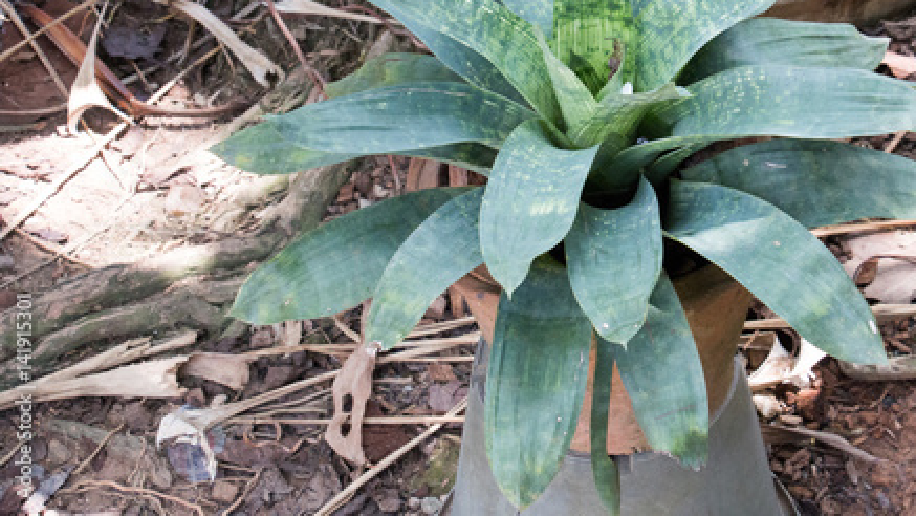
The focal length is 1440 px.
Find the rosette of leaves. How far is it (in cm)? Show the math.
Location: (594, 152)
Edge pixels: (242, 290), (914, 89)
Span in pixels = √((914 - 242)² + (290 - 89)²) = 701 px
Physical span ≈ 43.9 cm
Distance from the camera = focal length · physical span / span in pixels = 1440 · 43.9 / 701 = 90.2 cm
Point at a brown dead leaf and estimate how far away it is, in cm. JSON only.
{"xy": [904, 265], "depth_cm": 139.4}
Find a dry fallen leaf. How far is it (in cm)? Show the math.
Location: (357, 399)
Edge pixels: (344, 458), (361, 347)
Span in pixels = √((361 - 344)² + (458 - 347)²) = 112 px
Physical span ≈ 11.0 cm
Distance from the camera = focal length · physical span / span in pixels = 1440 · 11.0 / 112 = 141.4 cm
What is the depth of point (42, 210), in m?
1.575
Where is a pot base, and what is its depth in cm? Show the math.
Location: (636, 473)
Edge pixels: (460, 473), (770, 473)
Span in pixels = 770 - 460 = 310 px
Physical span ≈ 22.6 cm
Distance from the camera = focal length · physical span / span in pixels = 1440 · 22.6 / 310 = 105.0 cm
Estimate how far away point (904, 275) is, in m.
1.387
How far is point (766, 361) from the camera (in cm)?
136.3
